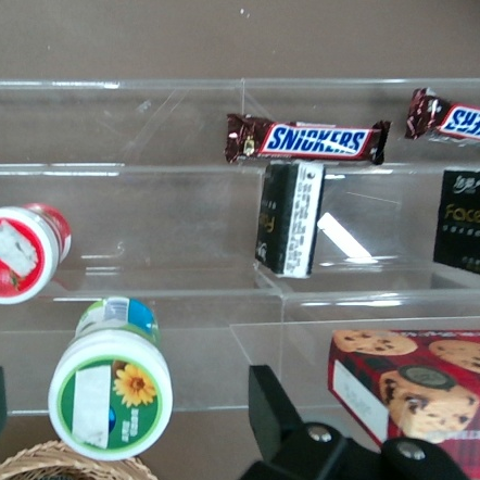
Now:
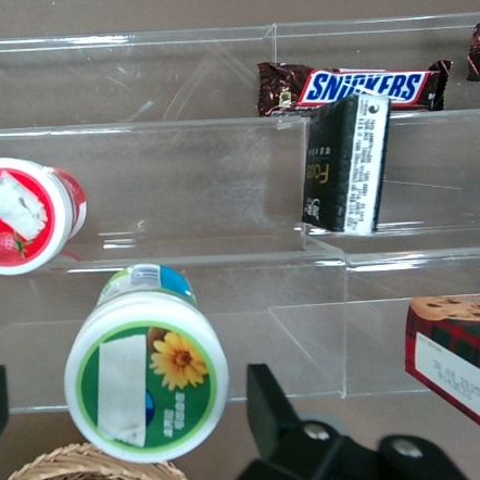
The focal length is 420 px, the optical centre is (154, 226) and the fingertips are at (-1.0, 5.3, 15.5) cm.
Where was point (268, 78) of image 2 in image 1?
[235, 127]
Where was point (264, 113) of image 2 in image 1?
[230, 157]
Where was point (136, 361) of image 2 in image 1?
[103, 385]
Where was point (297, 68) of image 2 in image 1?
[260, 121]
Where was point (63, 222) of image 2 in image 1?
[51, 261]
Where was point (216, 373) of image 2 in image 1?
[162, 395]
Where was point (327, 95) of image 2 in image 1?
[285, 145]
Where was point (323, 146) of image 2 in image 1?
[271, 200]
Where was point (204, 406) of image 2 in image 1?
[153, 419]
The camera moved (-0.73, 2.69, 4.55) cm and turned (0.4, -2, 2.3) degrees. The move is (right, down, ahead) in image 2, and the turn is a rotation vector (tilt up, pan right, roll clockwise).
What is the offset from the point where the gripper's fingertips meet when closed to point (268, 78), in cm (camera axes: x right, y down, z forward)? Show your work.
In image 1: (235, 127)
Lens distortion: small
Corrected for the turn = (235, 127) rotated by (-0.4, 2, -2.3) degrees = (246, 126)
Parallax in y = 126 − 78 = 48 px
Pixels from centre = 126 − 226 = -100 px
Depth = (focal length × move down − pixels from centre × move ahead) / parallax = (420 × 2.69 − (-100) × 4.55) / 48 = (1129.8 − (-455)) / 48 = 1584.8 / 48 = 33.0 cm
Right of the camera = (x − centre x) × depth / focal length = (268 − 154) × 33.0 / 420 = 9.0 cm
Down from the camera = (y − centre y) × depth / focal length = (78 − 226) × 33.0 / 420 = -11.6 cm
Offset = (right, down, depth) − fingertips = (9.0, -11.6, 33.0) − (-1.0, 5.3, 15.5) = (10.0, -16.9, 17.5) cm
Is that point where the fingertips would close? no
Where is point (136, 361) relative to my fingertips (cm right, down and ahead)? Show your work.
In image 1: (103, 385)
Lens distortion: small, but the point shifts too little to triangulate reliably
Depth by eye ≈ 13.4 cm
Right of the camera = (x − centre x) × depth / focal length = (136 − 154) × 13.4 / 420 = -0.6 cm
Down from the camera = (y − centre y) × depth / focal length = (361 − 226) × 13.4 / 420 = 4.3 cm
Offset = (right, down, depth) − fingertips = (-0.6, 4.3, 13.4) − (-1.0, 5.3, 15.5) = (0.4, -1.0, -2.1) cm
Is that point where the fingertips would close? maybe
